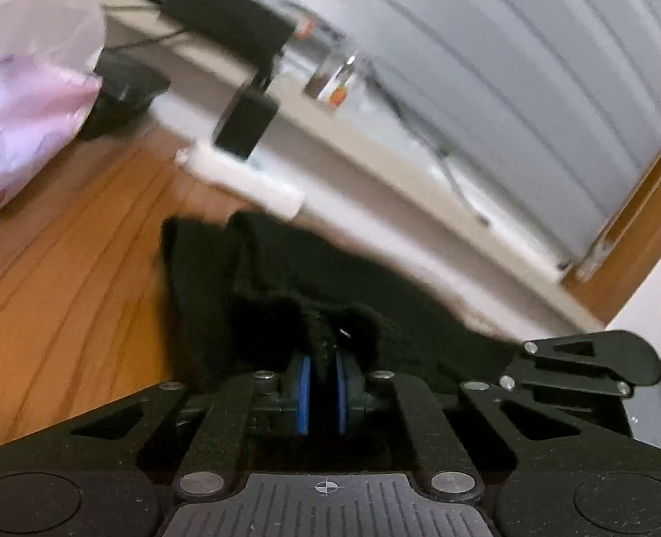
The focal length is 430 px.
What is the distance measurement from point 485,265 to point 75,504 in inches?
24.57

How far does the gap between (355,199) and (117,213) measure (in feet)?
1.076

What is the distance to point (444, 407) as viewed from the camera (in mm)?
87

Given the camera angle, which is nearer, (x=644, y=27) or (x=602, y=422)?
(x=602, y=422)

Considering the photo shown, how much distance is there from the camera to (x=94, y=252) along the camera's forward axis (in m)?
0.210

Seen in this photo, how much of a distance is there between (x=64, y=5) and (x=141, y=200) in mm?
150

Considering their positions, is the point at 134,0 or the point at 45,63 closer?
the point at 45,63

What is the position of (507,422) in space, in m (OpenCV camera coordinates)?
(0.034, 0.030, 0.075)

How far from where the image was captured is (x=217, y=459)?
0.065m

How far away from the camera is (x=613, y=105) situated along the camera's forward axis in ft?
1.924

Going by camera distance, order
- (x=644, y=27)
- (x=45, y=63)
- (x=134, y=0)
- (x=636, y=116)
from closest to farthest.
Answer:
(x=45, y=63) → (x=134, y=0) → (x=644, y=27) → (x=636, y=116)

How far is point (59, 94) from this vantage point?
0.206 m

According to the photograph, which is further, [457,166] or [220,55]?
[457,166]

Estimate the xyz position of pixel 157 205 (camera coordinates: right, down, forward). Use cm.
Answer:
(-12.7, -4.5, 29.6)

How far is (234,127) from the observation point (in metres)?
0.387

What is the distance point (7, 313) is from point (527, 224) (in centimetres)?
73.7

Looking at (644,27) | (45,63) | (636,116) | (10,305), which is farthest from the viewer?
(636,116)

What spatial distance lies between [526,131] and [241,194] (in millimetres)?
453

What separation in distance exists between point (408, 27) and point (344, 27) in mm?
87

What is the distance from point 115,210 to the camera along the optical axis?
25.5 centimetres

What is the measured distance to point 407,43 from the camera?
1.671 feet

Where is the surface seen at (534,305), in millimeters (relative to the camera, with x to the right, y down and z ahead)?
(345, 65, 671)

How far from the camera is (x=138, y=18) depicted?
34.5cm
